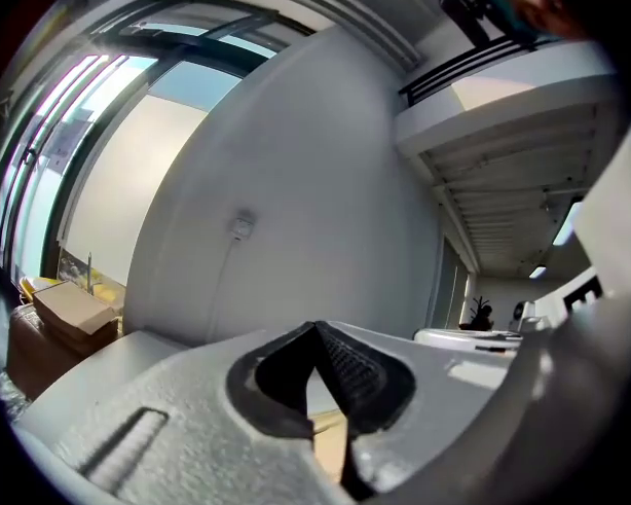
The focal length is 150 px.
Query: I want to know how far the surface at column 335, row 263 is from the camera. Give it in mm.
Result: 806 millimeters
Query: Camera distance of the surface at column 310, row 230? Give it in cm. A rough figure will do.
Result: 74 centimeters
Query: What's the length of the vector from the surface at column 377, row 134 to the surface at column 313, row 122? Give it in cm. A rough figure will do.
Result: 62 centimeters
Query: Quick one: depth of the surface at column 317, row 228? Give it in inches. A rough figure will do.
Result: 30 inches
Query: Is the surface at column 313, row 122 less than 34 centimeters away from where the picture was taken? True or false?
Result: false
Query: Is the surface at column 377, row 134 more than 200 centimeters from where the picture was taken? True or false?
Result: false
